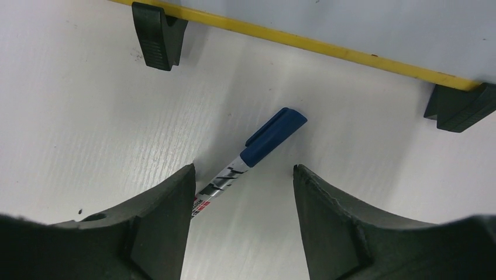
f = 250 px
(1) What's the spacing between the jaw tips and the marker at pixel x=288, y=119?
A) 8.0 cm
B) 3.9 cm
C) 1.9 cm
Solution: B) 3.9 cm
